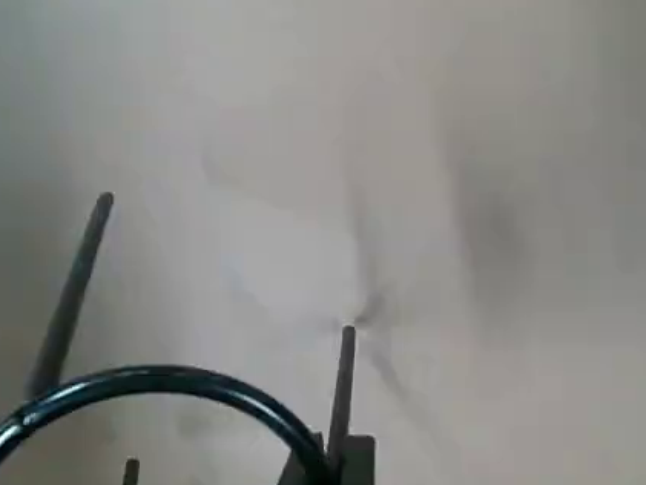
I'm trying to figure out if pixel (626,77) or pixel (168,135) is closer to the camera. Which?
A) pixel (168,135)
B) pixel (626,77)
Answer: B)
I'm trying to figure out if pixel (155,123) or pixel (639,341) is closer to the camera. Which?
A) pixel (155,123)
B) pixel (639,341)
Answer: B)
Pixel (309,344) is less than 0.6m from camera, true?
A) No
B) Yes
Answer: B)
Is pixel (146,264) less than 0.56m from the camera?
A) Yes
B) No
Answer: A)
